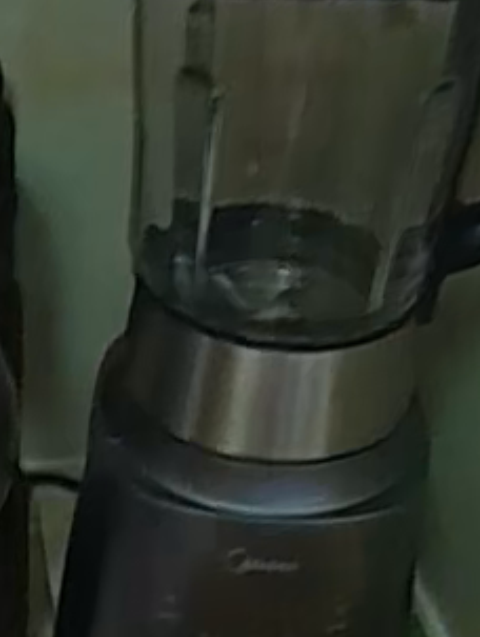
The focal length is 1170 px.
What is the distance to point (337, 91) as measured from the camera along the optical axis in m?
0.560

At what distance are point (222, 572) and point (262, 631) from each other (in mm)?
49

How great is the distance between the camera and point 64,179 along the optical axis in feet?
2.514

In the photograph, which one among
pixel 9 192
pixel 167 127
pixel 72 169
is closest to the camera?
pixel 167 127

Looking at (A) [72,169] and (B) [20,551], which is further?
(A) [72,169]

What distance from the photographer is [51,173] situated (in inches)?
29.89

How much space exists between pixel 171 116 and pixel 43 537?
393 mm

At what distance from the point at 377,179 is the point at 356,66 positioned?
0.074m

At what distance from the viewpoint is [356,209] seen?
61.9cm

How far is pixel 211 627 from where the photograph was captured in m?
0.583

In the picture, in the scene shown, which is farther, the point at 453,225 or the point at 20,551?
the point at 20,551

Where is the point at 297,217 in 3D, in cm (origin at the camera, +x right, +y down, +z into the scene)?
(2.9, -5.1, 61.5)

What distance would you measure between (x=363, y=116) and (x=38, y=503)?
38.0cm

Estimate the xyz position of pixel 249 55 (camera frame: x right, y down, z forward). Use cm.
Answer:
(0.4, -12.1, 55.7)

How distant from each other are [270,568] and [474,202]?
0.197 metres

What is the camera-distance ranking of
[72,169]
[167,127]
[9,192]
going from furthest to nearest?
[72,169] > [9,192] > [167,127]

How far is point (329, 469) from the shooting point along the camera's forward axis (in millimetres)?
552

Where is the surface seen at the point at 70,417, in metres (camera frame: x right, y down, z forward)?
(-0.116, 0.068, 0.795)

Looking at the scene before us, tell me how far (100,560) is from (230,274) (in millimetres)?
165

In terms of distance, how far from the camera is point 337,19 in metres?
0.518

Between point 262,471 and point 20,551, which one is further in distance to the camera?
point 20,551

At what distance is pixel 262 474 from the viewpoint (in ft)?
1.799

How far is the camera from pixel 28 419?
0.793 m
